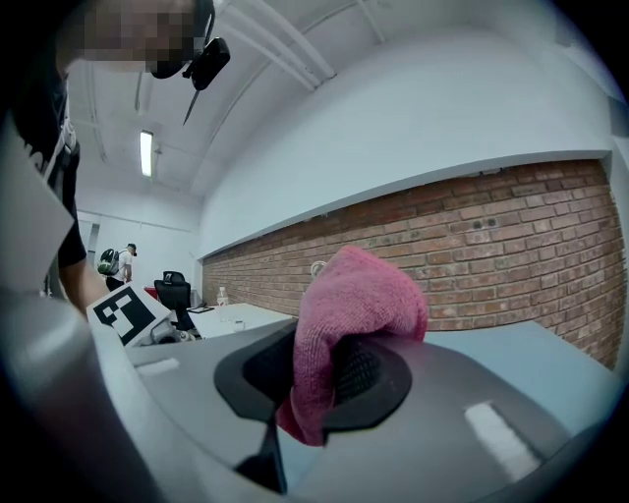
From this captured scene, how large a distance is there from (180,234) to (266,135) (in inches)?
131.00

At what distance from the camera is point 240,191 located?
1655 mm

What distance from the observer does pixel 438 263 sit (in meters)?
0.532

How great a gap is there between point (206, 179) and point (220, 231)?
6.479ft

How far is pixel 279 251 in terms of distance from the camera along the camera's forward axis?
1207 millimetres

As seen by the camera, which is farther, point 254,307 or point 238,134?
point 238,134

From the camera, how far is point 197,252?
3.094 meters

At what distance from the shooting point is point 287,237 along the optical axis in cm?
116.4

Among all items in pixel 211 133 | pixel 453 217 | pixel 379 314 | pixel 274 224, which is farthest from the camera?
pixel 211 133

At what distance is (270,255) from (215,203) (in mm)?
2084

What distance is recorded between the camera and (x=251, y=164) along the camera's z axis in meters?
1.594

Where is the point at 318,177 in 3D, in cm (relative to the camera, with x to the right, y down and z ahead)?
(1.1, -42.8, 85.3)

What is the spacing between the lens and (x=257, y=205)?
1.300 m

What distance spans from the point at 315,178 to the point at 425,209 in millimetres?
633

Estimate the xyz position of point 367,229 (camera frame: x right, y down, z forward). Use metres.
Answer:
(0.267, -0.097, 0.766)

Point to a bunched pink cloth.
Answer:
(349, 325)

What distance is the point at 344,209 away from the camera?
0.868 m

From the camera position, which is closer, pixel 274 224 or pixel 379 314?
pixel 379 314
